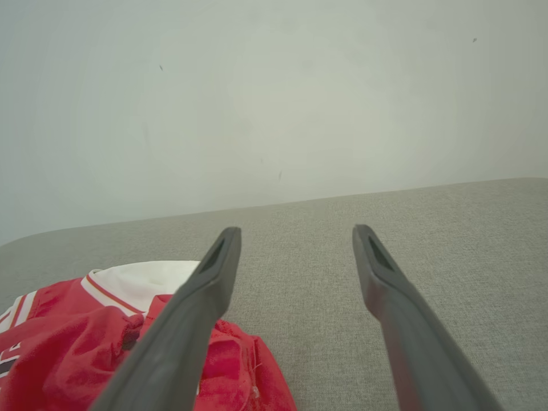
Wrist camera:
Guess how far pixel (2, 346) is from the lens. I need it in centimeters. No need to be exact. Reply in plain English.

The range from the camera to pixel (2, 346) is 22 centimeters.

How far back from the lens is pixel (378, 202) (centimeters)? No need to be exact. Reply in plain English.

The z-distance from the camera to pixel (378, 202) is 40 centimeters.

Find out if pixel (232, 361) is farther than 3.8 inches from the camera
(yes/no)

yes

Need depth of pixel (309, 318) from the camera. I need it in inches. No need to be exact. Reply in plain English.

From the lens, pixel (309, 318) is about 9 inches away.

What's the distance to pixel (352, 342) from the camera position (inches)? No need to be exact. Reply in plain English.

From the lens, pixel (352, 342) is about 8 inches away.

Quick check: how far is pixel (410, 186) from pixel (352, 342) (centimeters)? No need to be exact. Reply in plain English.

The estimated distance from pixel (352, 342) to pixel (410, 186) is 48 centimeters.

